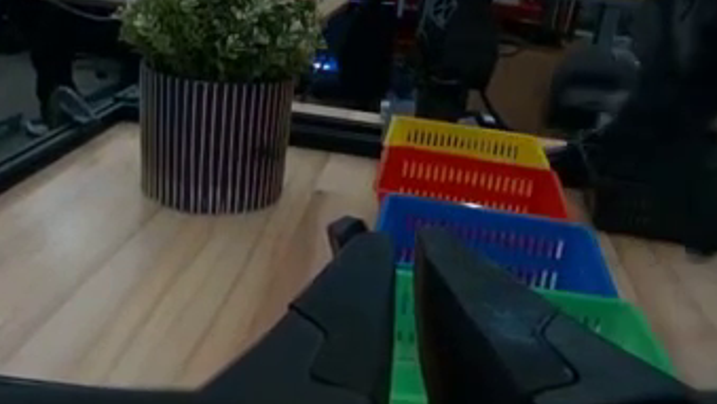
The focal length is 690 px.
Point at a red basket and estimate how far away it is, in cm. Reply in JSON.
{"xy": [453, 178], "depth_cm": 66.3}
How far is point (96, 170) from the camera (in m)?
0.678
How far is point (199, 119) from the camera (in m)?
0.585
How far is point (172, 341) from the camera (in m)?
0.427
